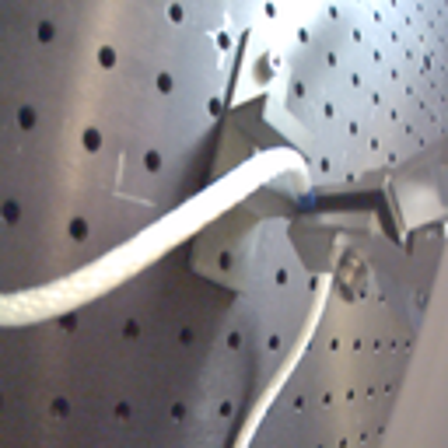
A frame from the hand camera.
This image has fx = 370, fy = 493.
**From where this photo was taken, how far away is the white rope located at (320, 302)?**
16.9cm

